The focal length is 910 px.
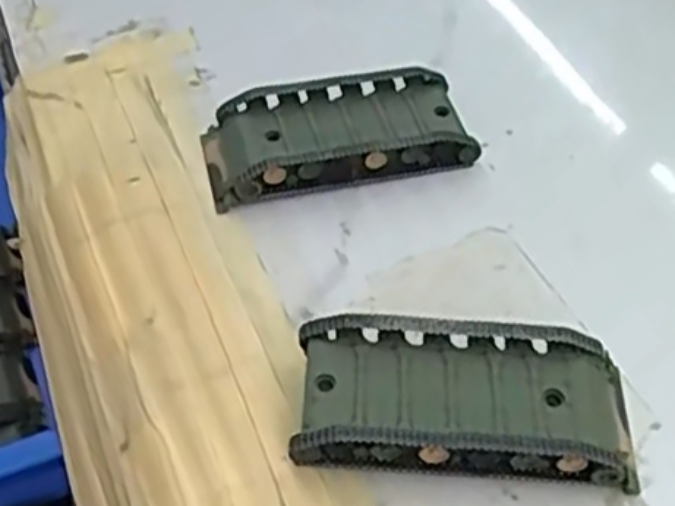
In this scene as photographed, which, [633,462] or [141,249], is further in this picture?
[141,249]

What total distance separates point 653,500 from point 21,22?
0.329 meters

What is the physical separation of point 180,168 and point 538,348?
15.0 cm

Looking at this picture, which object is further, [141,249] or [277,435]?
[141,249]

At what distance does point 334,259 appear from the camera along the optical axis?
31.8 cm

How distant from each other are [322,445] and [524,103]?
0.603 feet

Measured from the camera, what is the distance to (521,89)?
1.222 feet

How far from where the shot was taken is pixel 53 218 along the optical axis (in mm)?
329

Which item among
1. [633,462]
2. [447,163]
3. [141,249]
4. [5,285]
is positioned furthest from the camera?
[5,285]

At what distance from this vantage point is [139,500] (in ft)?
0.843

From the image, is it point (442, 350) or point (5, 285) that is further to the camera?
point (5, 285)

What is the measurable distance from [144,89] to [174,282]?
10.9 centimetres

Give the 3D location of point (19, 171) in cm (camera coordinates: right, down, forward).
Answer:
(-12.4, -3.2, 35.4)

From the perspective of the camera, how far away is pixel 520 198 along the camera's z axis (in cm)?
33.6

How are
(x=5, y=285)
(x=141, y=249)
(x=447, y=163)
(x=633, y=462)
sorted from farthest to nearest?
(x=5, y=285) > (x=447, y=163) > (x=141, y=249) > (x=633, y=462)

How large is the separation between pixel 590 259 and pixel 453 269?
0.049 meters

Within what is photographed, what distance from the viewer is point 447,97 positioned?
361mm

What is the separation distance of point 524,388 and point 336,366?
0.055m

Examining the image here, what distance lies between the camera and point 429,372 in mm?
269

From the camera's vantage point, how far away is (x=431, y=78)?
362mm

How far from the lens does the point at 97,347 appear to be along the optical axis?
0.289 metres

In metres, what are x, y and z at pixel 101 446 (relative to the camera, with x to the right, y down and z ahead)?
(-0.070, 0.058, 0.272)

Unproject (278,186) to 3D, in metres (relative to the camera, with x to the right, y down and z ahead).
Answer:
(-0.021, -0.024, 0.331)
